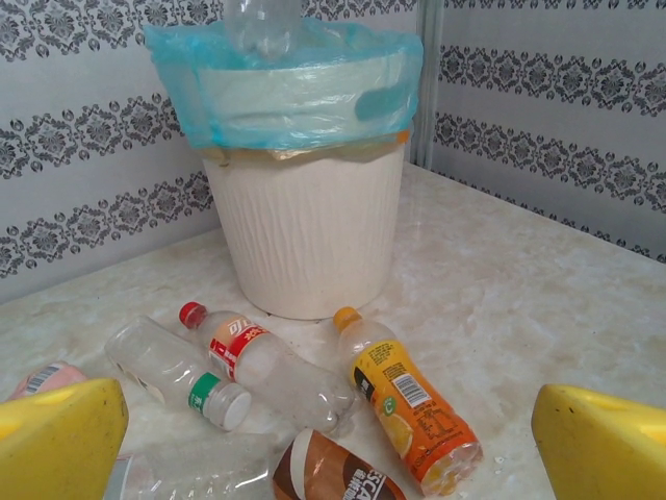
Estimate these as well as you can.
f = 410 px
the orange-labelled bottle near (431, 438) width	5 cm
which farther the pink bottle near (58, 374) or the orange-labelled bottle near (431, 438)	the pink bottle
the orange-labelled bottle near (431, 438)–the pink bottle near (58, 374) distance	34 cm
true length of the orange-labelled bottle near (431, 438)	20 cm
